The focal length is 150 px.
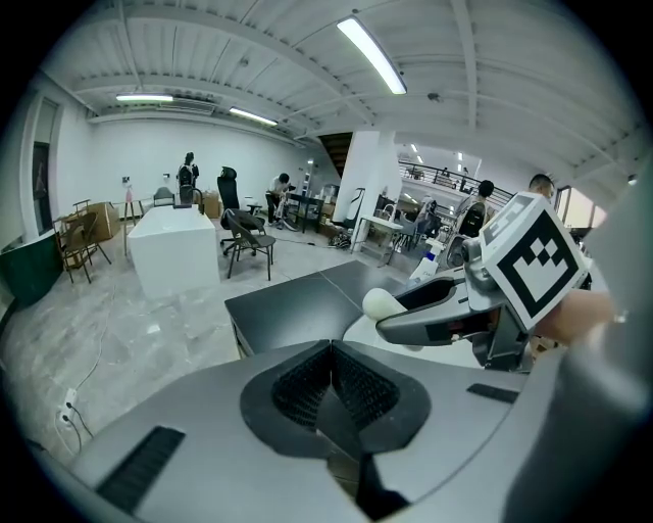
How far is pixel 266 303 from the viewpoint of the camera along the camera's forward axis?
283 mm

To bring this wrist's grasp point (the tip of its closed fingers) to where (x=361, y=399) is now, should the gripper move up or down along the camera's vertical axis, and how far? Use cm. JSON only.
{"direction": "down", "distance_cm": 2.6}

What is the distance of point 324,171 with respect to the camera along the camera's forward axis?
5042 millimetres

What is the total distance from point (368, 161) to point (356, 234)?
1.821m

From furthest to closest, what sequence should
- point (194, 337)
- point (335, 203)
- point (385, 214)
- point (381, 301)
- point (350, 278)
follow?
point (335, 203) → point (385, 214) → point (194, 337) → point (350, 278) → point (381, 301)

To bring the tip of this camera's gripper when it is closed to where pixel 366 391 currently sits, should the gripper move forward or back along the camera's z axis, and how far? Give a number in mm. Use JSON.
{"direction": "back", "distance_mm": 39}

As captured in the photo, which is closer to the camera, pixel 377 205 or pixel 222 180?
pixel 222 180

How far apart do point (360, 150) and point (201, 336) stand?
13.529 ft

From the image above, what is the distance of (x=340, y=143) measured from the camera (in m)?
3.665

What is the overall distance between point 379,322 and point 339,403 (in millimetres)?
117

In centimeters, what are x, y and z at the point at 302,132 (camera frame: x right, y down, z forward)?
(-79.9, -398.6, 374.5)

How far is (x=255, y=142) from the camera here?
3659 mm

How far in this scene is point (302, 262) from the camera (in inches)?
87.50

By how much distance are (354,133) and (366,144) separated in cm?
39.3

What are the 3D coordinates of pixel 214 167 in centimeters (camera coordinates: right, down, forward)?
(-317.3, -273.0, 327.1)

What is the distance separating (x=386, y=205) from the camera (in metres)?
2.884

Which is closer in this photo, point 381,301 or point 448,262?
point 381,301

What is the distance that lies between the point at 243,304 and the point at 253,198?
5264mm

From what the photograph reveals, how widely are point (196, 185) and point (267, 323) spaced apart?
508.8cm

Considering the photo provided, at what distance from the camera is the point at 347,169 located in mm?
3239

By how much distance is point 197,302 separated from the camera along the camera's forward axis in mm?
1062

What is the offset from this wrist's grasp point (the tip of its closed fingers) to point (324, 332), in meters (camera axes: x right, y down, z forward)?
(-0.015, 0.064, 0.147)

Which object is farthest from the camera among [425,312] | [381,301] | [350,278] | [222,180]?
[222,180]

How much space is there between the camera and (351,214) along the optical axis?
3.715 meters

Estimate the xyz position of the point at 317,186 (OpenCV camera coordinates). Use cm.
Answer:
(-42.1, -291.7, 532.8)

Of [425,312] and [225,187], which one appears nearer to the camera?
[425,312]

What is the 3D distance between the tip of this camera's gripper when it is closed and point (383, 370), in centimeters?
4.6
